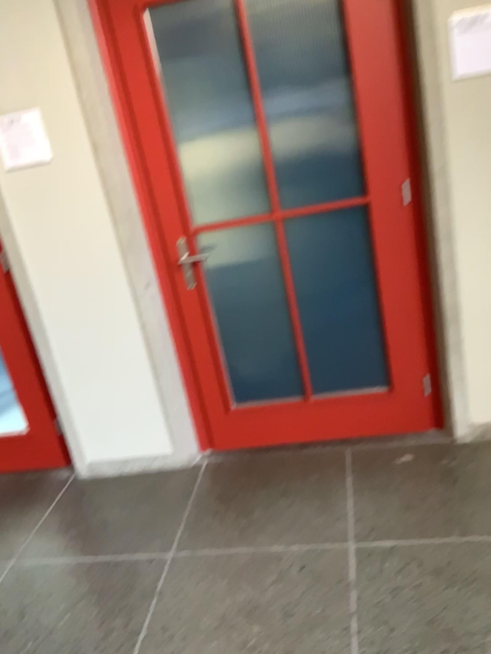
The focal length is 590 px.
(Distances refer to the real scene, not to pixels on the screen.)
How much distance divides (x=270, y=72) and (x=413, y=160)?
66cm

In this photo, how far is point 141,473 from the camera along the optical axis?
2.86 m

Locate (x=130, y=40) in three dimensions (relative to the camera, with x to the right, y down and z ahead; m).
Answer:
(-0.45, -1.13, 2.31)

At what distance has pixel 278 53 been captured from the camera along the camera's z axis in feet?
7.51

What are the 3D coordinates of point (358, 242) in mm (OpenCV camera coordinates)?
(471, -352, 2468)

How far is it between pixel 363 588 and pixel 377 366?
3.32 ft

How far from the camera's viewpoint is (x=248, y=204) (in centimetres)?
346

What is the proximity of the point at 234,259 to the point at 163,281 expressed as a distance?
3.20 feet

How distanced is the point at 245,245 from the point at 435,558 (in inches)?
80.8

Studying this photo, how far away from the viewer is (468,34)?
82.5 inches

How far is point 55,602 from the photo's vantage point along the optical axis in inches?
85.0

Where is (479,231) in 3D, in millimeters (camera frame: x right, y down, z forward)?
(920, -375, 2326)

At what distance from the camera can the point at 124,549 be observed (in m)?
2.35

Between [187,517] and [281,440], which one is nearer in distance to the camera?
[187,517]

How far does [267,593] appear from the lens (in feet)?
6.54

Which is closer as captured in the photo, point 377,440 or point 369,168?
point 369,168

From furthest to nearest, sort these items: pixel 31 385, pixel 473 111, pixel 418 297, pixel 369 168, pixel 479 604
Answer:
pixel 31 385
pixel 418 297
pixel 369 168
pixel 473 111
pixel 479 604

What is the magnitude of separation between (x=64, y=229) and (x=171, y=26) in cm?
150

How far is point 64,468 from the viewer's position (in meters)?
3.09

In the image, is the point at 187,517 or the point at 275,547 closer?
the point at 275,547

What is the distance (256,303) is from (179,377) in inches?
37.7

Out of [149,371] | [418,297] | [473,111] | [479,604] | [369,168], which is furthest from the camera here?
[149,371]

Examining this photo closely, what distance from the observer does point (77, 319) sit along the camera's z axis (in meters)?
2.71
